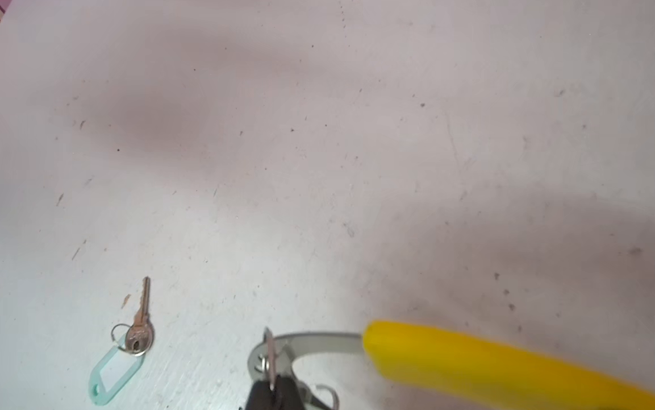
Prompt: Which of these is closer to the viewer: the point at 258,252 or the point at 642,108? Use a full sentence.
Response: In this photo, of the point at 258,252 and the point at 642,108, the one closer to the camera is the point at 642,108.

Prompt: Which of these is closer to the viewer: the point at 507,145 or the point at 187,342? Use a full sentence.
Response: In this photo, of the point at 507,145 and the point at 187,342, the one closer to the camera is the point at 507,145.

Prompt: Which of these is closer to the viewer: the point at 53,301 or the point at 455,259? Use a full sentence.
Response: In this photo, of the point at 53,301 and the point at 455,259, the one closer to the camera is the point at 455,259.

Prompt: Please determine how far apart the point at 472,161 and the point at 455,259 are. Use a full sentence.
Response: The 3D distance between the point at 472,161 and the point at 455,259 comes to 4.1 centimetres.

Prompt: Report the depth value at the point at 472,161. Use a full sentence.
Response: From the viewpoint of this photo, the point at 472,161 is 17.8 centimetres away.

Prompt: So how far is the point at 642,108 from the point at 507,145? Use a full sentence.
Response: The vector from the point at 642,108 to the point at 507,145 has a length of 4.5 centimetres.

